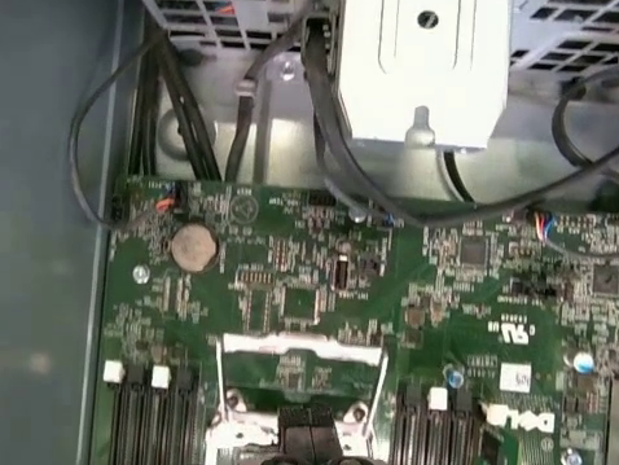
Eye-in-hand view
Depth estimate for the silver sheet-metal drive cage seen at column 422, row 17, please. Around 0.152 m
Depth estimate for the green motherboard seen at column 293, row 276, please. Around 0.230 m
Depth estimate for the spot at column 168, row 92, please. Around 0.236 m
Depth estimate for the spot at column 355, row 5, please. Around 0.148 m
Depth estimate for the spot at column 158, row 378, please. Around 0.211 m
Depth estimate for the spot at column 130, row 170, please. Around 0.236 m
